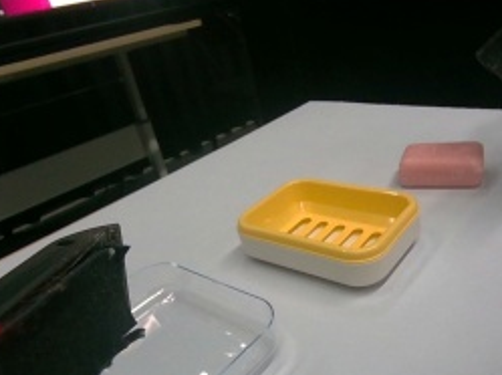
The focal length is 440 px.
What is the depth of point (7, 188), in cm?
159.0
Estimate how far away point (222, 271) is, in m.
0.363
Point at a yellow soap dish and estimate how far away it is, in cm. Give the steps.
Pixel: (333, 230)
Endpoints: (241, 220), (412, 243)
Size in pixels = √((412 − 241)² + (243 − 220)²) = 173 px
Physical size ≈ 13.7 cm
Depth = focal length × physical size ÷ size in pixels = 440 × 13.7 ÷ 173 = 34.8 cm
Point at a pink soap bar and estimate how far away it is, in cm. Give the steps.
Pixel: (440, 164)
Endpoints: (400, 164), (482, 164)
Size in pixels = 482 − 400 = 82 px
Physical size ≈ 7.4 cm
Depth = focal length × physical size ÷ size in pixels = 440 × 7.4 ÷ 82 = 39.7 cm
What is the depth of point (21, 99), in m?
1.556
